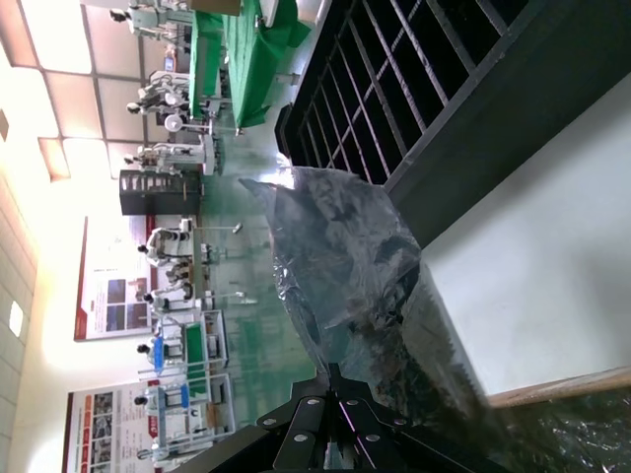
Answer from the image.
**Question:** What depth would a depth sensor at the camera report for the crate at (x=414, y=98)?
(A) 27 centimeters (B) 44 centimeters
**Answer:** B

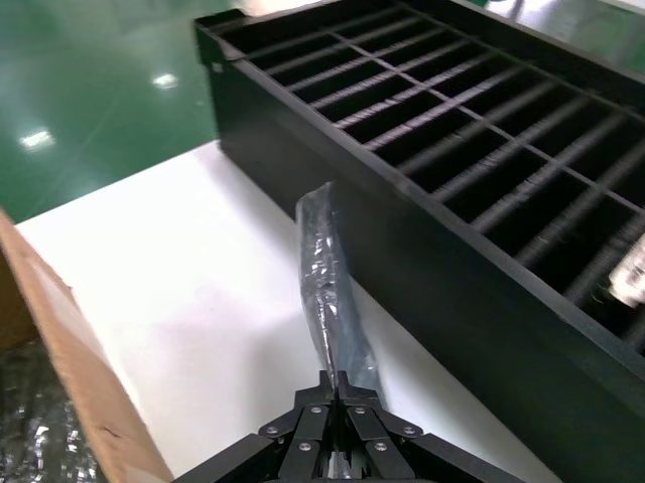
**Question:** What depth would a depth sensor at the camera report for the container wall at (x=423, y=243)?
(A) 30 centimeters (B) 16 centimeters
**Answer:** A

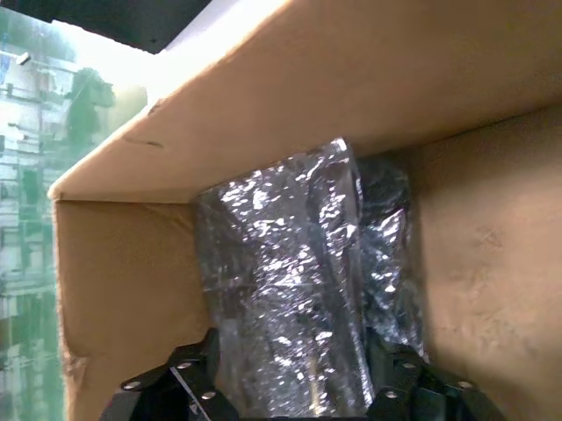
**Question:** What depth would a depth sensor at the camera report for the surface at (x=185, y=228)?
(A) 29 centimeters (B) 45 centimeters (C) 18 centimeters
**Answer:** A

